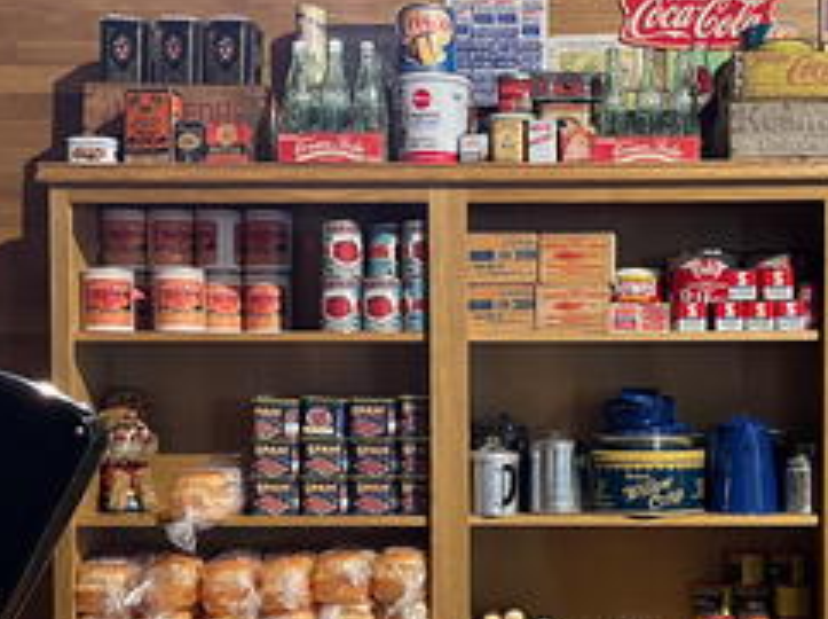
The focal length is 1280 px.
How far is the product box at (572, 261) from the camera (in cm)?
279.9
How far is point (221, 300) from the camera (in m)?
2.789
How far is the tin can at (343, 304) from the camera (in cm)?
276.8
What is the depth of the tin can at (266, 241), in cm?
282.2
